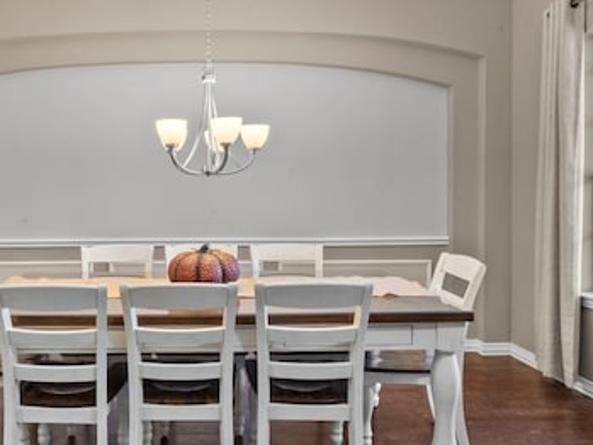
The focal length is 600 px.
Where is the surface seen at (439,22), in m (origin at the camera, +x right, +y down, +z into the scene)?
(1.07, -1.53, 4.72)

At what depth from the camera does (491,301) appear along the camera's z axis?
4923mm

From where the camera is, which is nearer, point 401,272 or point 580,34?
point 580,34

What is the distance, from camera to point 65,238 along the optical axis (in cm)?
452

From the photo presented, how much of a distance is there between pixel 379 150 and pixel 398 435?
7.52ft

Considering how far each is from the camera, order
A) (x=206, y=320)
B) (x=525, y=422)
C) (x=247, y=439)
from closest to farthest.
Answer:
(x=206, y=320) → (x=247, y=439) → (x=525, y=422)

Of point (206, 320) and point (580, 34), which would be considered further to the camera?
point (580, 34)

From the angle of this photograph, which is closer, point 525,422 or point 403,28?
point 525,422

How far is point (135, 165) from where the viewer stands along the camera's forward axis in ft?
15.0

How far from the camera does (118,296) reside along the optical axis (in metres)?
2.80

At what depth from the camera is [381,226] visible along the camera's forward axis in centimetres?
492

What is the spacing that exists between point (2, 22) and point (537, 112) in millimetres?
3976

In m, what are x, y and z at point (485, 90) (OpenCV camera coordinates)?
(1.42, -1.02, 4.80)

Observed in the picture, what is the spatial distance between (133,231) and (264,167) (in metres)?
1.15

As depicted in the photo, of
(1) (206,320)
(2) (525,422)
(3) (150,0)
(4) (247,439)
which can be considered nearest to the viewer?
(1) (206,320)

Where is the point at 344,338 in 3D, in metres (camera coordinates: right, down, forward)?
(0.17, 0.44, 2.39)

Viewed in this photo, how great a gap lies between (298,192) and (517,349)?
1971 millimetres

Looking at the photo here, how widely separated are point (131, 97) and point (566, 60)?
3008mm

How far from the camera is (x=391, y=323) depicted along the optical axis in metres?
2.58

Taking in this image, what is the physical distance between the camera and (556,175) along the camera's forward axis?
4.13m

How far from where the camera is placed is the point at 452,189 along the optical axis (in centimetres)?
492

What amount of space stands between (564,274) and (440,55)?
6.14 feet

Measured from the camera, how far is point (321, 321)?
2559 millimetres
